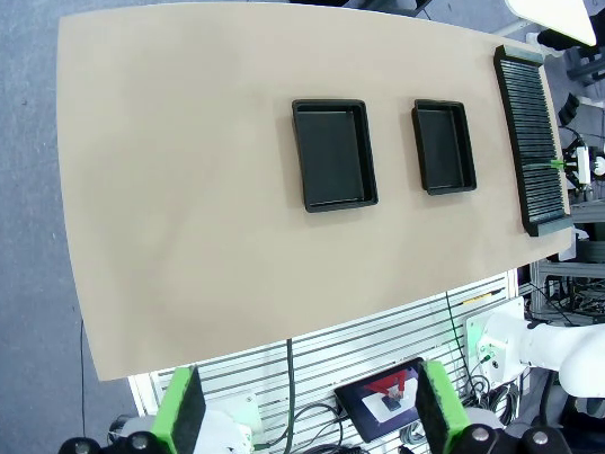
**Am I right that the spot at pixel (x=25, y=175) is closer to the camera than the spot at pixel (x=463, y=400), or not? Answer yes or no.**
no

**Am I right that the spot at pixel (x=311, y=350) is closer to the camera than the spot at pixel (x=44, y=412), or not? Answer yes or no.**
yes

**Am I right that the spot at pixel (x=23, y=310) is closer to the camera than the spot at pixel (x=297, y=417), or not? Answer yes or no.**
no

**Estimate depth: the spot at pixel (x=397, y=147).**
I'd estimate 75.9 cm.

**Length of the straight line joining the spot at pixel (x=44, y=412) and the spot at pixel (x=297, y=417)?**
Estimated: 108.4 cm.

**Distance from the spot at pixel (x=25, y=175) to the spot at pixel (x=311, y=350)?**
About 117.0 cm.

